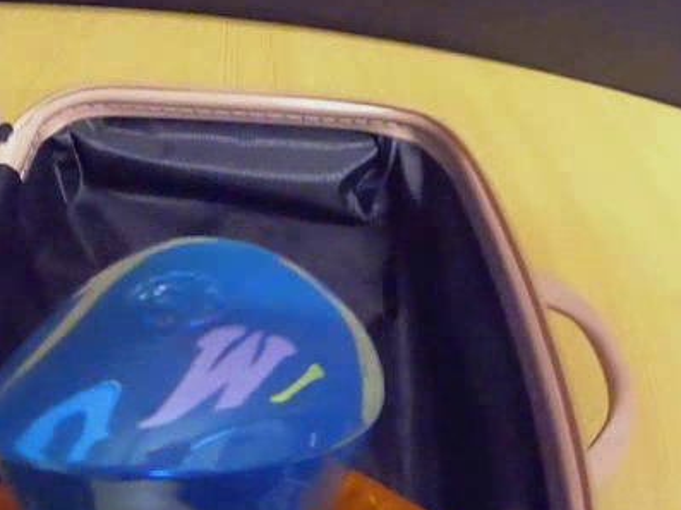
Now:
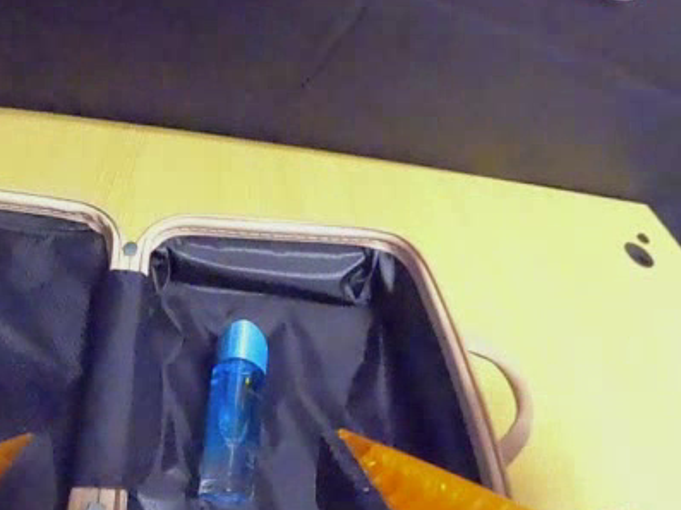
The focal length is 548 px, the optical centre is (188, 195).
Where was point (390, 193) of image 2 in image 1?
[417, 81]
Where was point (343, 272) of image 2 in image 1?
[345, 171]
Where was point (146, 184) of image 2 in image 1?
[87, 68]
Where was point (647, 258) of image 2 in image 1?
out of view
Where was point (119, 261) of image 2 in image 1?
out of view
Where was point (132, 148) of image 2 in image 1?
[80, 38]
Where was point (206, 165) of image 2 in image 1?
[172, 53]
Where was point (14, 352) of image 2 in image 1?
out of view
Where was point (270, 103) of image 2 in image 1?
out of view
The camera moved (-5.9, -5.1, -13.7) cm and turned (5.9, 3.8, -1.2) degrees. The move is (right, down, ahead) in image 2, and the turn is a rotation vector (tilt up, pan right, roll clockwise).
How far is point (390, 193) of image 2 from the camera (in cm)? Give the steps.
In image 1: (417, 81)
Lens distortion: too large to triangulate
Estimated depth ≈ 58.9 cm
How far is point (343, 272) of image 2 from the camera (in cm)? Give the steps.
In image 1: (345, 171)
Lens distortion: too large to triangulate
Estimated depth ≈ 42.2 cm
